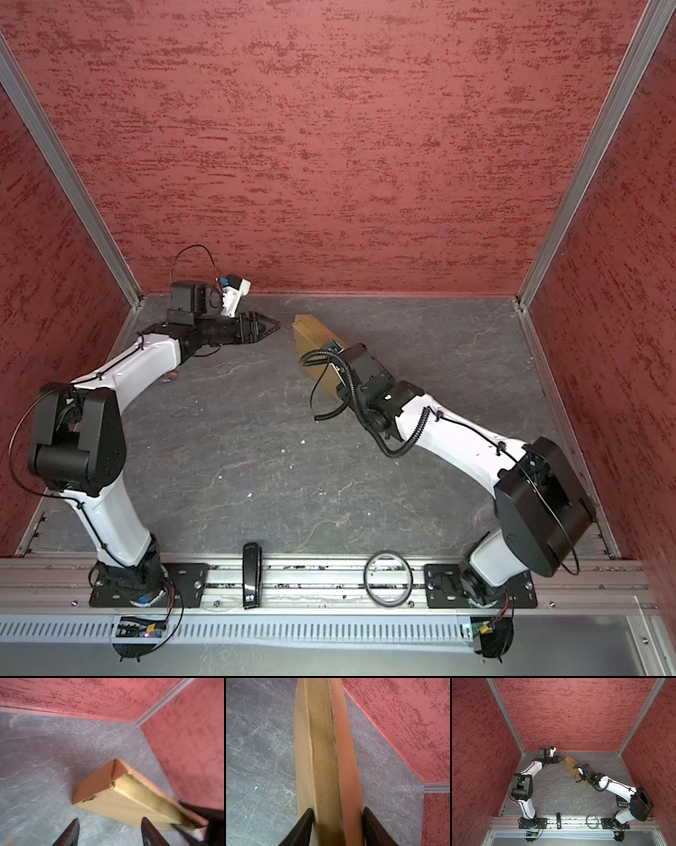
Input: Is the box seen at [123, 801] rightward of where the gripper currently is?
Output: Yes.
Input: How far to go forward till I'm level with the box seen at [123, 801]? Tell me briefly.
Output: 0.070 metres from the fingertips.
